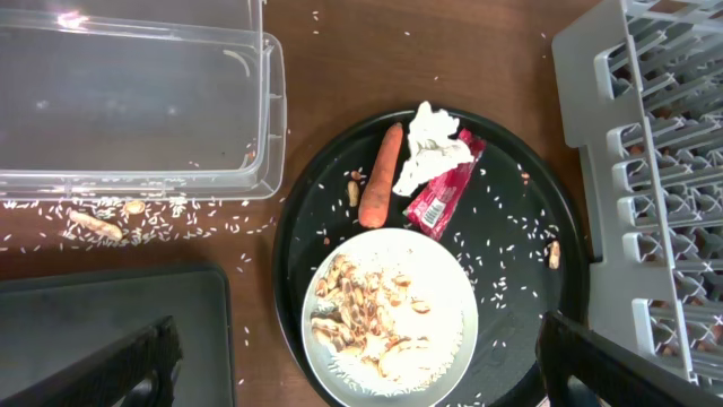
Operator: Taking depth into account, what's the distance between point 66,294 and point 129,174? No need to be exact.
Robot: 12 cm
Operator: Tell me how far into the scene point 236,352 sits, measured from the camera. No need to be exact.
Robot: 36 cm
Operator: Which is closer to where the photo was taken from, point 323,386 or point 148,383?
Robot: Point 148,383
